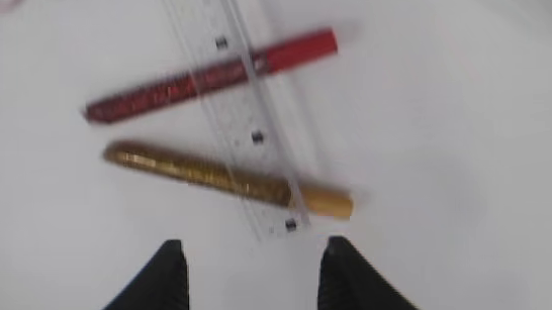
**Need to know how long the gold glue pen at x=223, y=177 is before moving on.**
130 millimeters

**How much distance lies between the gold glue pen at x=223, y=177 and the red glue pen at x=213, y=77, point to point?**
51 millimeters

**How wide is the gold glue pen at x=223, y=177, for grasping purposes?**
13 millimeters

